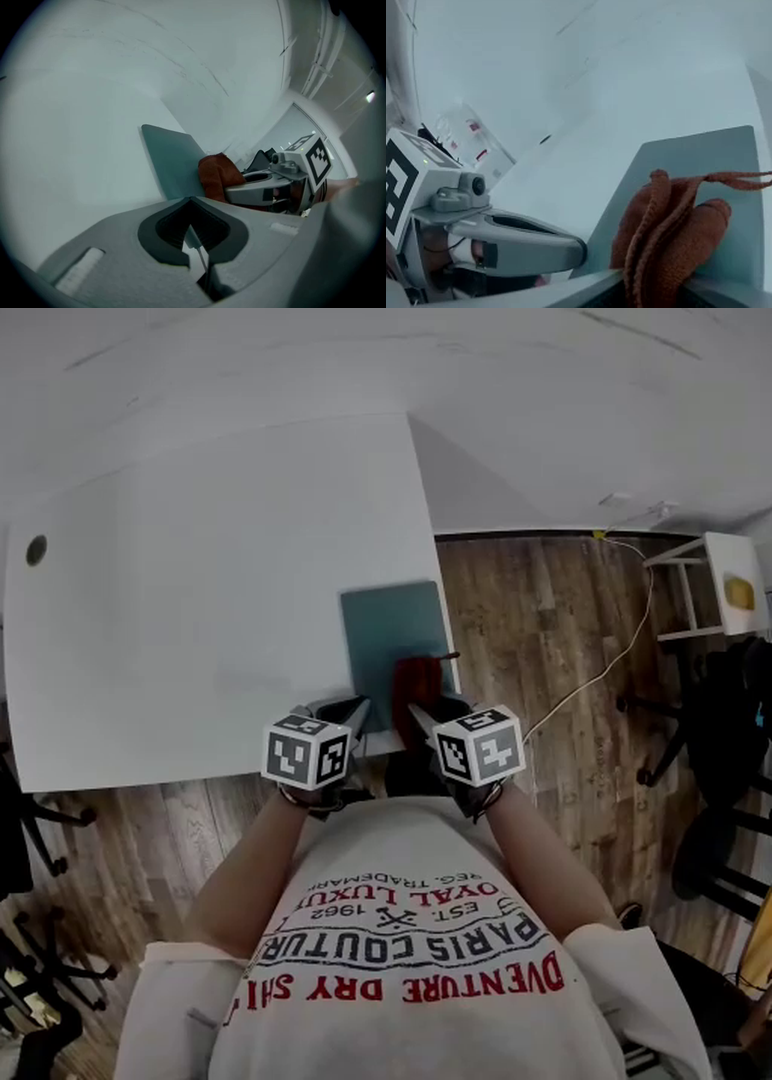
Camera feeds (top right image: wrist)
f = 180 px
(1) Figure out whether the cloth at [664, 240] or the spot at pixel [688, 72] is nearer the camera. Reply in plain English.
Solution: Closer: the cloth at [664, 240]
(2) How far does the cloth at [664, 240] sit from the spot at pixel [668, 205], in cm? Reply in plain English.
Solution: Estimated: 2.0 cm.
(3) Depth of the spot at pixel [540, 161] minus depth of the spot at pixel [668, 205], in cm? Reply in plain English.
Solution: By about 53.8 cm.
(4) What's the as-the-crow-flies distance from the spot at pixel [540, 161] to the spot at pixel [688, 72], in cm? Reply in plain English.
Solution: roughly 52.1 cm
